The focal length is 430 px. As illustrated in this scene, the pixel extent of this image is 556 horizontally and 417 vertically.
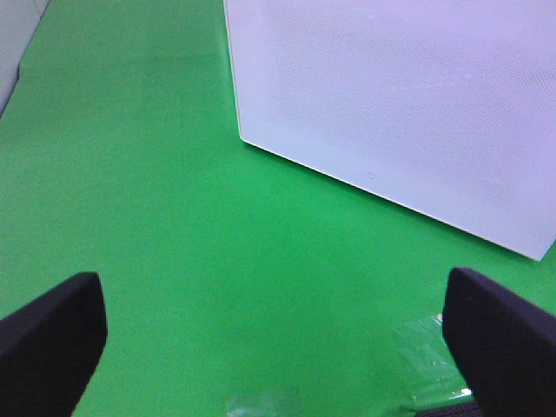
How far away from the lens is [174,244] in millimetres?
455

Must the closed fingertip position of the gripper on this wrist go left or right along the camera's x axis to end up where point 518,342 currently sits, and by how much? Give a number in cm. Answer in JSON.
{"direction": "right", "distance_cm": 5.0}

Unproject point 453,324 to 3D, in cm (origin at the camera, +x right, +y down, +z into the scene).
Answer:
(4.8, 3.6, 11.7)

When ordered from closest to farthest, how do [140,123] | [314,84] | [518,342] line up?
[518,342] → [314,84] → [140,123]

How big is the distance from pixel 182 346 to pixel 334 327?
0.135m

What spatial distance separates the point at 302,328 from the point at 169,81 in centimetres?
44.9

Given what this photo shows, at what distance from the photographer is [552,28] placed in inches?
9.79

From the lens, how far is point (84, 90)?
2.163ft

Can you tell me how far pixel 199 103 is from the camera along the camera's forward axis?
62.4 cm

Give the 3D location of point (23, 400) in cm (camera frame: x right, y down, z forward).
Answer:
(-4.9, 4.1, 8.4)

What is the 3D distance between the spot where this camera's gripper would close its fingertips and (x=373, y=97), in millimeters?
248

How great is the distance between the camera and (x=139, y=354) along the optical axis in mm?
376

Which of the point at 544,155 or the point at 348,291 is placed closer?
the point at 544,155

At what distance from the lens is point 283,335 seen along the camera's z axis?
0.381 metres

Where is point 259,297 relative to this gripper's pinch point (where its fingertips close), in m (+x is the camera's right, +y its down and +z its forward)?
(-0.016, 0.071, 0.287)

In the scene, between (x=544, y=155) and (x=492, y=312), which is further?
(x=544, y=155)

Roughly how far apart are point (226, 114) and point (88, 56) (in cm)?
30.1

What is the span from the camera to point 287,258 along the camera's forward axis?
0.437m

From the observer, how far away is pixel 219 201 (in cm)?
49.4

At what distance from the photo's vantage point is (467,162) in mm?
342

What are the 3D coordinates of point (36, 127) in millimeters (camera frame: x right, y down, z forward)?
(-333, -87, 602)

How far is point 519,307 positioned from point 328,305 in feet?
1.034

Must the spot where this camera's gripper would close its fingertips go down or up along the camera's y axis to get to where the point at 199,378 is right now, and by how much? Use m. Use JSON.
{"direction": "down", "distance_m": 0.125}

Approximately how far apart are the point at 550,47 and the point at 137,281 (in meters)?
0.386

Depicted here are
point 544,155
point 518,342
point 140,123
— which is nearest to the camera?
point 518,342

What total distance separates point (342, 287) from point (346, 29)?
0.232 metres

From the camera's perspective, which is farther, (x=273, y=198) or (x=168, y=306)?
(x=273, y=198)
